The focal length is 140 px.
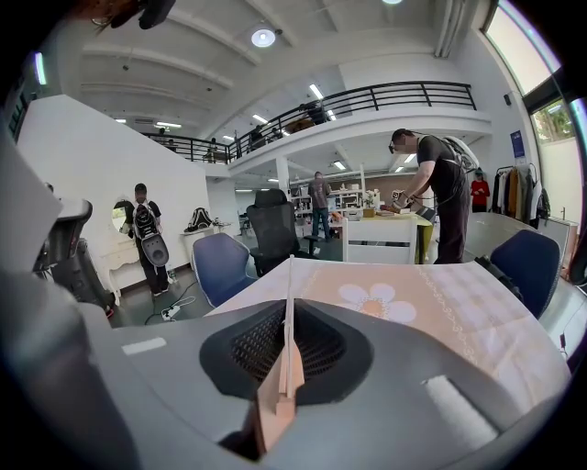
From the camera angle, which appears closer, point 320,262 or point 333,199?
point 320,262

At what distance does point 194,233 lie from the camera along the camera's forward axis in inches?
86.45

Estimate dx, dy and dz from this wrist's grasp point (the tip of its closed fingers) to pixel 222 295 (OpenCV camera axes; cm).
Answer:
(-47.1, 37.3, 73.7)

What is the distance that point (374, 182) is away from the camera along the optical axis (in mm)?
5809

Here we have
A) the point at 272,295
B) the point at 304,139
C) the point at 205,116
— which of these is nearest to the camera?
the point at 272,295

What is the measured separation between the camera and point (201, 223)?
2390 millimetres

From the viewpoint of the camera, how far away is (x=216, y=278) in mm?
849

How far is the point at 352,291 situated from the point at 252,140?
532.2cm

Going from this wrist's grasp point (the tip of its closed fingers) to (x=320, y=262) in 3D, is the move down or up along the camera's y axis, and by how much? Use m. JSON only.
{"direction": "down", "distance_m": 0.057}

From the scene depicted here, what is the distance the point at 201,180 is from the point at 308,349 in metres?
3.52

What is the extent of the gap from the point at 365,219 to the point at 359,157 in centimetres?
424.0

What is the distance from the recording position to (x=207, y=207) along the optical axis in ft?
9.21

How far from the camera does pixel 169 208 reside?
201.0cm

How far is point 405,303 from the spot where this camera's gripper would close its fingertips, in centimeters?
28.5

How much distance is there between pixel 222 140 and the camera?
6273mm

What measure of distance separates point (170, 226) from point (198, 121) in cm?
595.6

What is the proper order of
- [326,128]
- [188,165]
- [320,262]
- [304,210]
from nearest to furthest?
1. [320,262]
2. [188,165]
3. [326,128]
4. [304,210]

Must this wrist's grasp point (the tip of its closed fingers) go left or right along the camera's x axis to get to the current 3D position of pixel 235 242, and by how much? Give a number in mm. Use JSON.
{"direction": "left", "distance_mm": 429}

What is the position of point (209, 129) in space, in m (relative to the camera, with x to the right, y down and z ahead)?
(-3.806, -4.728, 4.954)

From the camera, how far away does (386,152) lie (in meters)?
3.75

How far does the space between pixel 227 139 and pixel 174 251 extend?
6860 millimetres

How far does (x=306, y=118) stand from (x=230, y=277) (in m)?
4.24

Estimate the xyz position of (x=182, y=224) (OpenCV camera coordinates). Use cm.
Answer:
(-209.6, -15.9, 225.7)

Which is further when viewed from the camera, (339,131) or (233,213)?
(233,213)

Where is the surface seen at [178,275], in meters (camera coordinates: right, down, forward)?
(-2.104, 0.797, 2.080)

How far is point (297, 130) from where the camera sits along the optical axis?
11.904 feet

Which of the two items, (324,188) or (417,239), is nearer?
(417,239)
